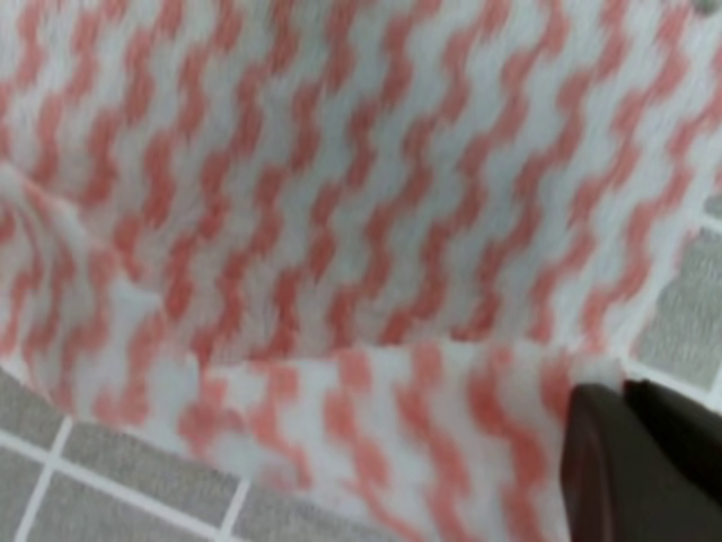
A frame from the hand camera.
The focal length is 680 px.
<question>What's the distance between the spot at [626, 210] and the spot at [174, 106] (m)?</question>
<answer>My estimate is 0.121 m.</answer>
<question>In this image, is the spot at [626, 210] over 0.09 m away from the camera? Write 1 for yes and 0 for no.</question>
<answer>1</answer>
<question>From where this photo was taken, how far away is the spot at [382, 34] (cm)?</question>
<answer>I'd say 18.1 cm.</answer>
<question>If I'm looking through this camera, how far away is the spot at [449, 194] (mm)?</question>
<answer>Roughly 180 mm from the viewpoint.</answer>
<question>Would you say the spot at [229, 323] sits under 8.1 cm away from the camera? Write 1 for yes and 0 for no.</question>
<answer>0</answer>
